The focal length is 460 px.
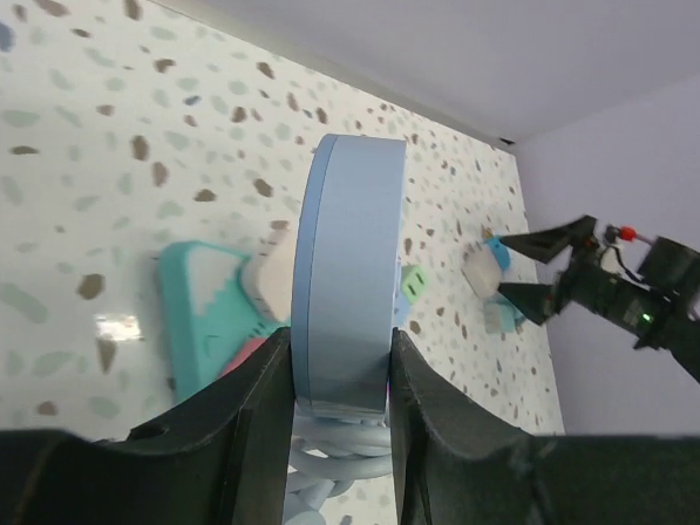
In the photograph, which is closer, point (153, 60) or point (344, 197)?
point (344, 197)

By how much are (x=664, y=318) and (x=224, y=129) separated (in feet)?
1.719

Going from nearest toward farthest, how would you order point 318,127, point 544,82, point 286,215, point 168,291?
point 168,291 → point 286,215 → point 318,127 → point 544,82

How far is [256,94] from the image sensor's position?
44.4cm

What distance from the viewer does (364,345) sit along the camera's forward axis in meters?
0.125

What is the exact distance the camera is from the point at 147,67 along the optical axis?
0.369 metres

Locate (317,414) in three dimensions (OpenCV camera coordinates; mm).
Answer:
(-10, 47, 141)

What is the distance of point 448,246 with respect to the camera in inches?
25.38

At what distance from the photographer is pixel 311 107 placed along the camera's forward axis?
498mm

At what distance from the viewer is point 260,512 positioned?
0.097 metres

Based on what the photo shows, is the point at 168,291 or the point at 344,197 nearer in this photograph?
the point at 344,197

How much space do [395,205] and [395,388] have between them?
1.96 inches

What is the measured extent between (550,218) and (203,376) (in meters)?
0.758

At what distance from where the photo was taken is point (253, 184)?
16.64 inches

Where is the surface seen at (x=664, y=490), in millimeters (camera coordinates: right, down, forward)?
(22, 16, 30)

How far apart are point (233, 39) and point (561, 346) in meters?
0.750

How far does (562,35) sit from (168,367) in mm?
570

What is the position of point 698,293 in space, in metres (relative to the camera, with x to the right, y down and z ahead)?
(0.399, 0.036, 0.504)

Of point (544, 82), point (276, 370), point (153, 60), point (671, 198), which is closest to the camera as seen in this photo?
point (276, 370)

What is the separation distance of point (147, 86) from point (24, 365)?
22.3 cm

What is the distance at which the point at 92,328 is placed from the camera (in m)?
0.306

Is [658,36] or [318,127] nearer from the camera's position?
[318,127]

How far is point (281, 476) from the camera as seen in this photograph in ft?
0.397
